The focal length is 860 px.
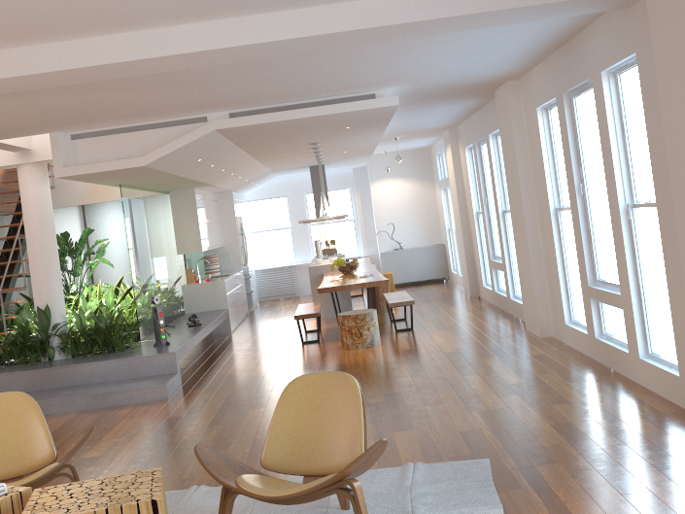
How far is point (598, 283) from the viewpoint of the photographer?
24.4 ft

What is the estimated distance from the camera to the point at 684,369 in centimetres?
561

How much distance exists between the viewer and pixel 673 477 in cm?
446

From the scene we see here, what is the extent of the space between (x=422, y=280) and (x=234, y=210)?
416 cm

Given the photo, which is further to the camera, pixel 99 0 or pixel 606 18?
pixel 606 18

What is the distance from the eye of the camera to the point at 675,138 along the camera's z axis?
4.88m

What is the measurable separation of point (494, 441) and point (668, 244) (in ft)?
5.48

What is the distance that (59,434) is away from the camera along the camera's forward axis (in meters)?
7.32

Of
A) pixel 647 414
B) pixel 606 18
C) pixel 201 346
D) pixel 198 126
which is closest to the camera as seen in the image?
pixel 647 414

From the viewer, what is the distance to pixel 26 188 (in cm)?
942

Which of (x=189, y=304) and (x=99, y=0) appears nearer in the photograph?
(x=99, y=0)

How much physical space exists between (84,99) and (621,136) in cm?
411

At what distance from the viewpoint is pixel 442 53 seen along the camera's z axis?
683 centimetres

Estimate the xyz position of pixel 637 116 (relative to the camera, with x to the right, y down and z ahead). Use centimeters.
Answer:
(207, -99, 608)

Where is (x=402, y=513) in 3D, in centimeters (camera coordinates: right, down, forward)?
(30, 128, 438)

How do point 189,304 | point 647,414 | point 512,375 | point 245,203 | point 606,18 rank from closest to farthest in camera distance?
1. point 647,414
2. point 606,18
3. point 512,375
4. point 189,304
5. point 245,203

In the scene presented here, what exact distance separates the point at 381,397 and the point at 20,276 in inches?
286

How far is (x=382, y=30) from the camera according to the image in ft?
17.3

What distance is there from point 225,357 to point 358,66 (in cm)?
495

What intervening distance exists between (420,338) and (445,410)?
3.69 meters

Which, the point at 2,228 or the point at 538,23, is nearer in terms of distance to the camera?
the point at 538,23

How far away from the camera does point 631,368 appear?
669 centimetres

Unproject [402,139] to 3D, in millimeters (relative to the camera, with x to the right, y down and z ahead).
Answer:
(1021, -1998, 14595)
